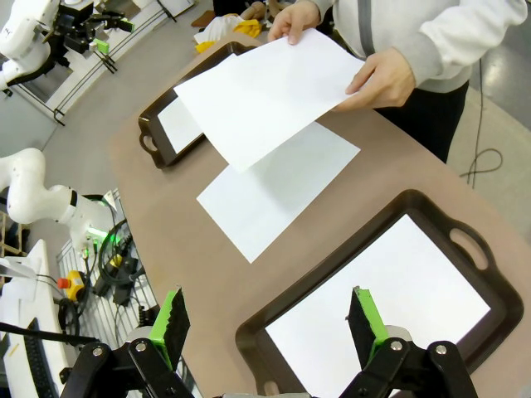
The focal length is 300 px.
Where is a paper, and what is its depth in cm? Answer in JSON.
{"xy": [250, 104], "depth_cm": 43.4}
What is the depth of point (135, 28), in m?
3.494
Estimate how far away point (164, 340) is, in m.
0.109
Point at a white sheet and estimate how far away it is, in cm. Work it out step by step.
Pixel: (253, 203)
Endpoints: (223, 230), (325, 128)
Span in pixels = sqrt((325 - 223)^2 + (230 - 128)^2) = 144 px
Physical span: about 29.4 cm
Depth = focal length * physical span / span in pixels = 300 * 29.4 / 144 = 61.2 cm
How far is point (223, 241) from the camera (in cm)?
57.7
